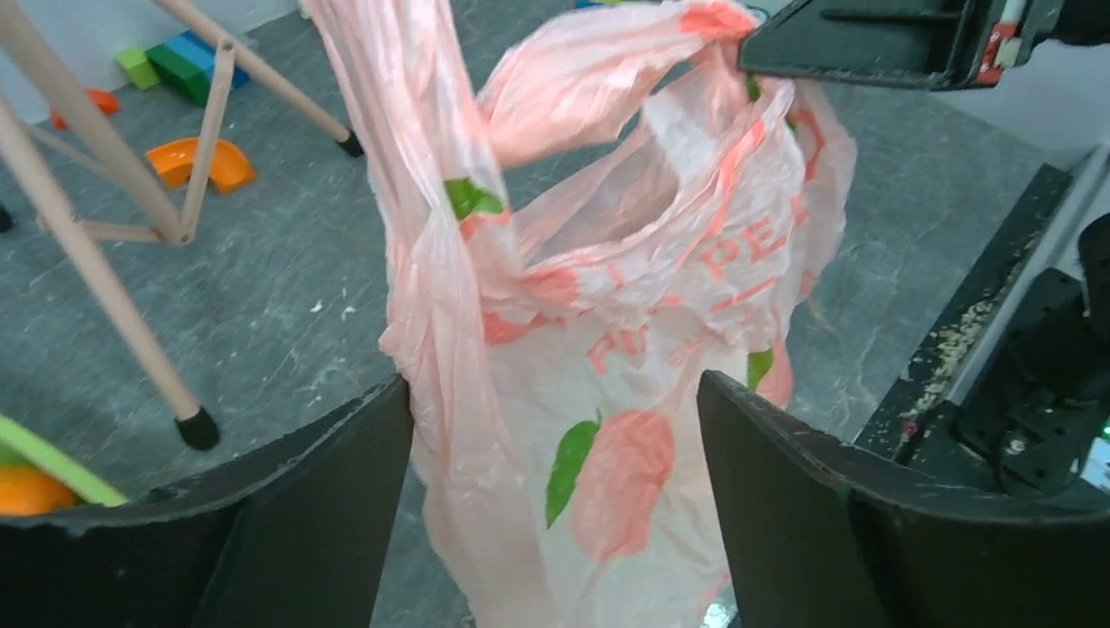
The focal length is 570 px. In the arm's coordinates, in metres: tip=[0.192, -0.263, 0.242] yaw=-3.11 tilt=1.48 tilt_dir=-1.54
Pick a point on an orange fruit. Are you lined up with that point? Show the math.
Orange fruit: at (33, 493)
Where the gripper would land if lowered straight down: (548, 562)
Gap right in the image ~ -0.273 m
Gap up in the image ~ 0.024 m
Image right, in the arm's axes = (cos(yaw), sin(yaw)) = (cos(-3.11), sin(-3.11)) = (-1.000, -0.032)
Image up, in the arm's axes = (-sin(yaw), cos(yaw)) = (0.032, -1.000)
Move = gap right * image right + gap up * image up = -0.273 * (-1.000, -0.032) + 0.024 * (0.032, -1.000) = (0.274, -0.015) m
New position = tip + move = (0.192, -0.263) + (0.274, -0.015) = (0.466, -0.278) m
Length of the move = sqrt(0.274**2 + (-0.015)**2) = 0.274 m
Lined up (within 0.02 m)? 0.274 >= 0.02, so no
